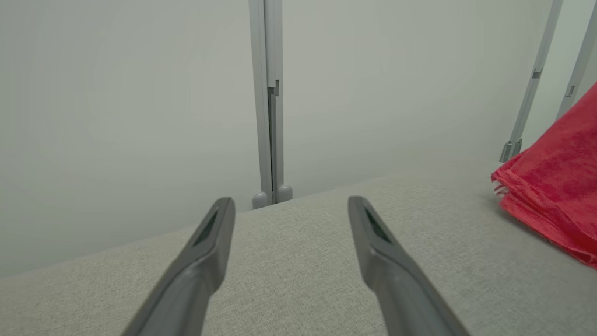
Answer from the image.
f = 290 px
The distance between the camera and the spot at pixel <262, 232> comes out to 35 cm.
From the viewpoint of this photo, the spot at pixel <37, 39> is 43 cm away.
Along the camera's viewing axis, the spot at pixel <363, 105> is 77 cm out.
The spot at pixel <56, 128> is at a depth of 48 cm.
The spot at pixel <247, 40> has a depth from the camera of 58 cm.
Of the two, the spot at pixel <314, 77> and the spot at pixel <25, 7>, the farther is the spot at pixel <314, 77>.
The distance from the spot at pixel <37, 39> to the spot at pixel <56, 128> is 14 cm.
